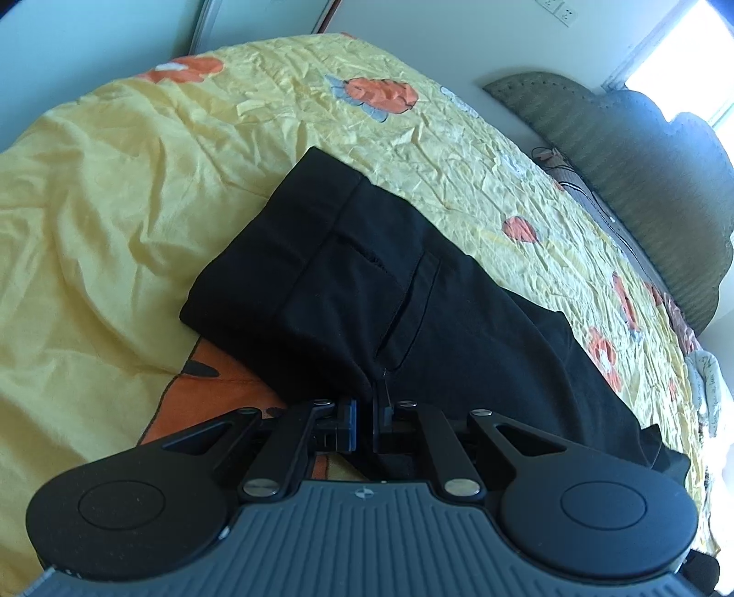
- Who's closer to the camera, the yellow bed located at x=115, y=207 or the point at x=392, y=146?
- The yellow bed located at x=115, y=207.
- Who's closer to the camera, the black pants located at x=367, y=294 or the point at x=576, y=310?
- The black pants located at x=367, y=294.
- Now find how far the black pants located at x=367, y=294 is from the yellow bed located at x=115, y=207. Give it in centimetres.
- 15.0 centimetres.
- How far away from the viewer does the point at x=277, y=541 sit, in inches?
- 1.8 inches.
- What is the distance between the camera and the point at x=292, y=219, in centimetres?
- 17.8 centimetres.
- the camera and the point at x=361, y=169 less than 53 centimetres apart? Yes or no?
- Yes.
